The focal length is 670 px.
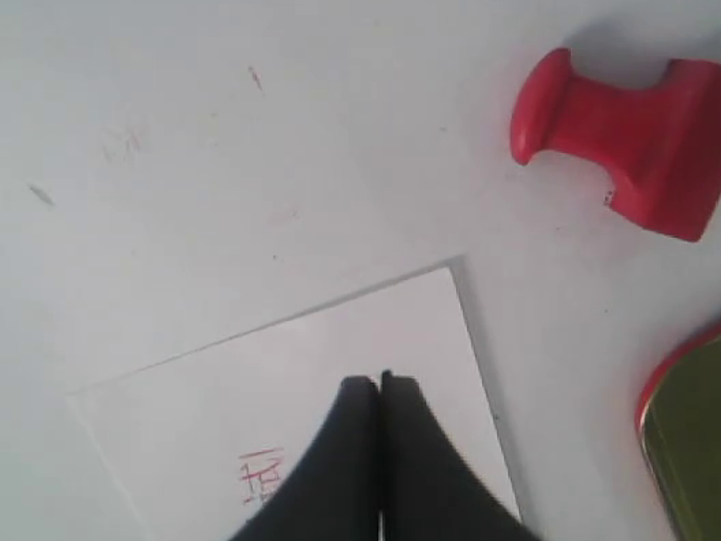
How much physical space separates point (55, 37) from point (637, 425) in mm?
194

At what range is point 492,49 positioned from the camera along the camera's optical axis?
0.17 meters

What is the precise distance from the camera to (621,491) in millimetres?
223

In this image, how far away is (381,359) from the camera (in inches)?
7.55

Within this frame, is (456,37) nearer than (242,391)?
Yes

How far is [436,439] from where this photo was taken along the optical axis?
94mm

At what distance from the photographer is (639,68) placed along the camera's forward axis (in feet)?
0.56

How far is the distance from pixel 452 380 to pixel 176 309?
0.08m

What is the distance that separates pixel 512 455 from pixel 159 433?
10.6 cm

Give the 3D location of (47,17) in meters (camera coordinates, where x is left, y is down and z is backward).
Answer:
(0.070, -0.056, -0.150)

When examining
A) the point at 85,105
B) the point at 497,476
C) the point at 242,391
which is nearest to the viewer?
the point at 85,105

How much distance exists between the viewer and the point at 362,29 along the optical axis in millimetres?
160

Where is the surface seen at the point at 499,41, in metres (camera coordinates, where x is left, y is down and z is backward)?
(-0.034, -0.057, -0.165)

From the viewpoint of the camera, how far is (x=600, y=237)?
0.619 feet

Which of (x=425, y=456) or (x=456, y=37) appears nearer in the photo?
(x=425, y=456)

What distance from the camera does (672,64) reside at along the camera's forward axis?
16.9 centimetres

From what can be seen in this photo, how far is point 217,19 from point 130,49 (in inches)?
0.83

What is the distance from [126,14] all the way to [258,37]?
0.097 feet

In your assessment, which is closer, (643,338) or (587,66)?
(587,66)

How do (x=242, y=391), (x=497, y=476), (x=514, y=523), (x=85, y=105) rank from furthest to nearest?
(x=497, y=476)
(x=242, y=391)
(x=85, y=105)
(x=514, y=523)

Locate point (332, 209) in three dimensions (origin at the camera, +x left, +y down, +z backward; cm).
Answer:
(0.7, -1.6, -17.4)

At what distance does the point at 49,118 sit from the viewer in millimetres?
157

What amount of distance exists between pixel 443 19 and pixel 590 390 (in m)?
0.12
